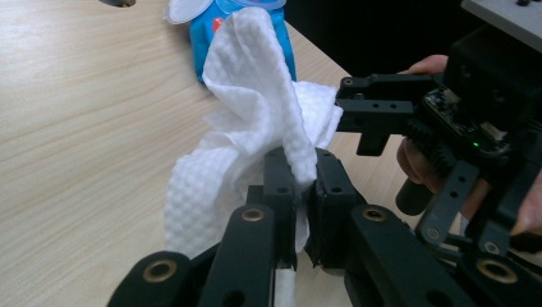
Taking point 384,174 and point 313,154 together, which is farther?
point 384,174

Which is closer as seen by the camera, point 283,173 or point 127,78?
point 283,173

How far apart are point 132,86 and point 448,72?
25.7 centimetres

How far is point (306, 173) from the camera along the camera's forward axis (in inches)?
3.57

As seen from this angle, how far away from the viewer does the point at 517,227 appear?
0.126 meters

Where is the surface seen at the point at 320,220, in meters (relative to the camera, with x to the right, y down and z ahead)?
(0.014, 0.019, 0.077)

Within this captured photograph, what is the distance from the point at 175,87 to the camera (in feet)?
0.946

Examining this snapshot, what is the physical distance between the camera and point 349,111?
0.159 metres

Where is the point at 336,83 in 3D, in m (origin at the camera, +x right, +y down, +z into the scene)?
(0.104, -0.111, 0.441)

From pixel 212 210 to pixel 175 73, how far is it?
23.6 centimetres

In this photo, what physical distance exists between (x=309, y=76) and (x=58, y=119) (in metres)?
0.316

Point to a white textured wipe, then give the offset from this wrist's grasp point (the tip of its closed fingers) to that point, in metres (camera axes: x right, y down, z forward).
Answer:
(256,109), offset (-0.015, -0.024, -0.008)

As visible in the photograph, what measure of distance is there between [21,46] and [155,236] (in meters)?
0.206

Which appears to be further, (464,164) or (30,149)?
(30,149)

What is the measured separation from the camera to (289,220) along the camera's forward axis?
0.078m

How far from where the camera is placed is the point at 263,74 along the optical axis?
10.5cm

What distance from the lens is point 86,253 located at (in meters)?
0.175

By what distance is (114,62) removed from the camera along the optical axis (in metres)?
0.272
